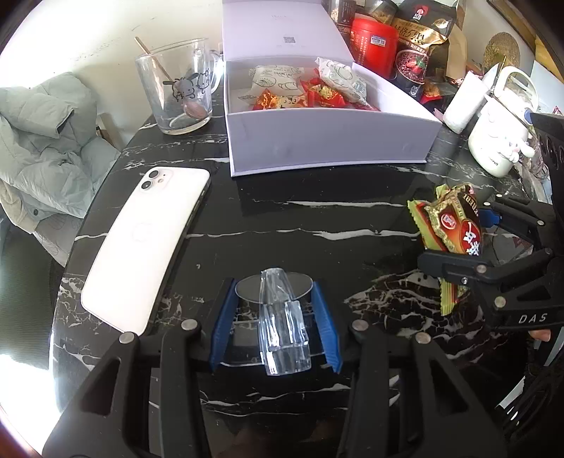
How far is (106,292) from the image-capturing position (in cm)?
11.2

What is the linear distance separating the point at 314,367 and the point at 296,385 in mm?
15

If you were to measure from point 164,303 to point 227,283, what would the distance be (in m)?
0.052

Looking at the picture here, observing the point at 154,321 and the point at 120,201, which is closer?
the point at 154,321

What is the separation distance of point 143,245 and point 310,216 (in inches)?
4.93

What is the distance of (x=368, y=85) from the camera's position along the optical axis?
0.266 m

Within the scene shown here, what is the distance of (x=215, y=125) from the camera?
235mm

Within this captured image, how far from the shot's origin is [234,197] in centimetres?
16.9

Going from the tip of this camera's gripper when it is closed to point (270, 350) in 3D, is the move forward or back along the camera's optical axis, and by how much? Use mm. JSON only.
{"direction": "back", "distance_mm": 38}

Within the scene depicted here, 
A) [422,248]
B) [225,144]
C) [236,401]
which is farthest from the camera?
[225,144]

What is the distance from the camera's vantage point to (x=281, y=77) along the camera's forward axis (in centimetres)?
23.6

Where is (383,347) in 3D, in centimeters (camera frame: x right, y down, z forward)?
(3.9, 4.4, 6.2)

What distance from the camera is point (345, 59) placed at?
0.277 metres

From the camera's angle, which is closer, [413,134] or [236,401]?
[236,401]

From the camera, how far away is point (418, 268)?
13.4cm

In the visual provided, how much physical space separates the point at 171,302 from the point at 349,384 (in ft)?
0.392

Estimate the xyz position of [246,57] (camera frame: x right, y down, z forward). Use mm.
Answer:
(-45, -259, 258)

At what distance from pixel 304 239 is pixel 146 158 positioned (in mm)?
192

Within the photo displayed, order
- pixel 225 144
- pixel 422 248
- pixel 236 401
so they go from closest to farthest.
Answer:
1. pixel 236 401
2. pixel 422 248
3. pixel 225 144

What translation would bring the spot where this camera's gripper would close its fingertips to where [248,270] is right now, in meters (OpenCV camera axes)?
(-0.017, -0.006, 0.004)

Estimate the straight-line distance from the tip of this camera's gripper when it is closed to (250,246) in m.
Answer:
0.030

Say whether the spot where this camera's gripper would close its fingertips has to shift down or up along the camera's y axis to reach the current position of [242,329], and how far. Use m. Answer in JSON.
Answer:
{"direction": "down", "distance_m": 0.025}

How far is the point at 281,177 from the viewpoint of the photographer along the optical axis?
0.182 meters

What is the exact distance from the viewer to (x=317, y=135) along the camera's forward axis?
6.37 inches

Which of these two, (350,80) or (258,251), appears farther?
(350,80)

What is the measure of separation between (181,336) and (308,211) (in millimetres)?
124

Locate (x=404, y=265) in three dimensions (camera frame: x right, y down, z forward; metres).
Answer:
(0.094, 0.029, 0.136)
